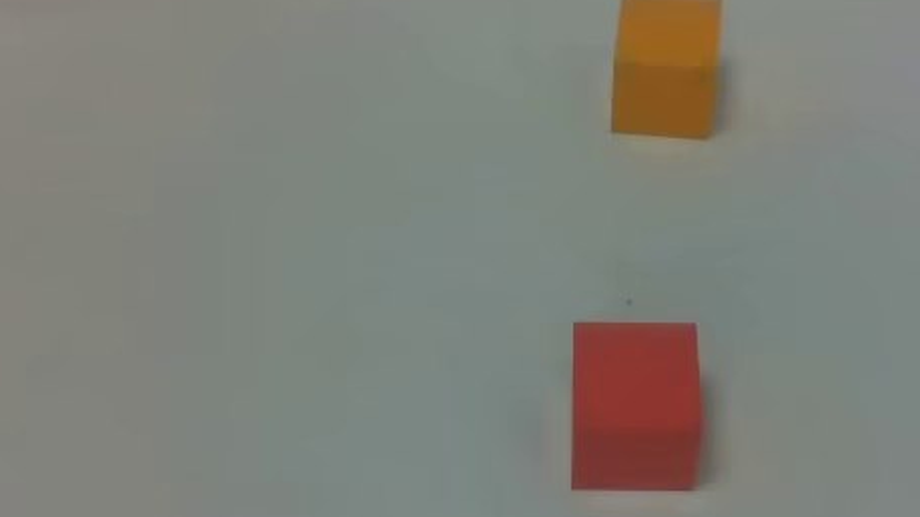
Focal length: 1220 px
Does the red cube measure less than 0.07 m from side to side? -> Yes.
